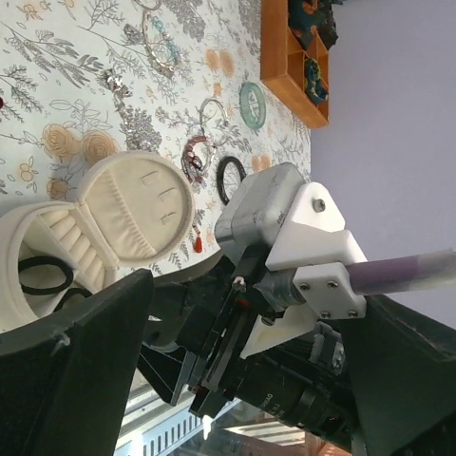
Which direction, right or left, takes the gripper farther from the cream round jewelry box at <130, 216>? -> Right.
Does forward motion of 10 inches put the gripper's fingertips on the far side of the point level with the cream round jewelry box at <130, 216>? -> Yes.
